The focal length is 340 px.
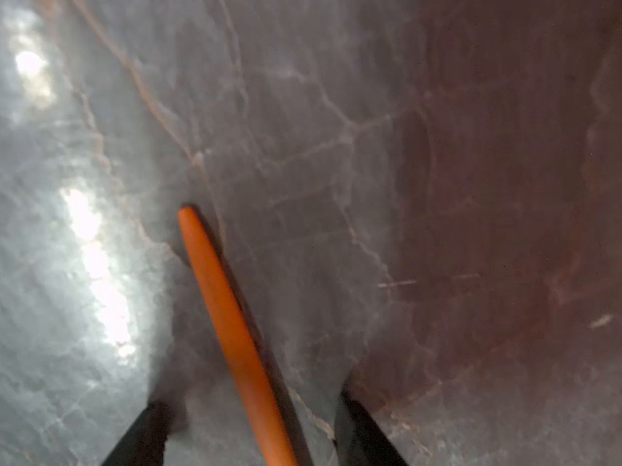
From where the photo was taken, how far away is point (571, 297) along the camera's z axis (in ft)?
0.32

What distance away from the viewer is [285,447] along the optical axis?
0.314 ft

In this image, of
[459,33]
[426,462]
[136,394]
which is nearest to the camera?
[459,33]

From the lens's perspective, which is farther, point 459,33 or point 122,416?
point 122,416

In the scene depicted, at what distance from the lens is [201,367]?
0.09 meters

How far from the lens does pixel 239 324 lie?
7.9 centimetres

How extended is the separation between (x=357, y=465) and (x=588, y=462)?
0.307 ft

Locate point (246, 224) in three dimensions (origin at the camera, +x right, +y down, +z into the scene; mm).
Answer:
(-14, -2, 72)

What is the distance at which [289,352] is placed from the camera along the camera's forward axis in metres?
0.09

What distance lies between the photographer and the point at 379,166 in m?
0.07

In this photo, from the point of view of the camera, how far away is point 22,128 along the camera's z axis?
2.16 inches

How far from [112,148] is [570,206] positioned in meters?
0.10

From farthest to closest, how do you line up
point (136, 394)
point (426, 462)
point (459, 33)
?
point (426, 462), point (136, 394), point (459, 33)

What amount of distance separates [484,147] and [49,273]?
0.10 metres

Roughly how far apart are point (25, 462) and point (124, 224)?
0.08 metres

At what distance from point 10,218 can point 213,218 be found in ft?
0.14

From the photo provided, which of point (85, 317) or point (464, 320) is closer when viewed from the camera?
point (85, 317)

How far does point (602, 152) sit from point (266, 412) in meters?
0.09

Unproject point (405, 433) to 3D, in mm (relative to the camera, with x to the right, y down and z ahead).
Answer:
(27, 56, 109)

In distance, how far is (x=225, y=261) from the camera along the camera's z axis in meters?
0.07

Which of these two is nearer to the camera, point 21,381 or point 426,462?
point 21,381

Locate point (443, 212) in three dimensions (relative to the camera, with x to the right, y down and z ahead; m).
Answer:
(0.028, -0.004, 0.080)

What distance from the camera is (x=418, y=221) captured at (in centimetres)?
8.0
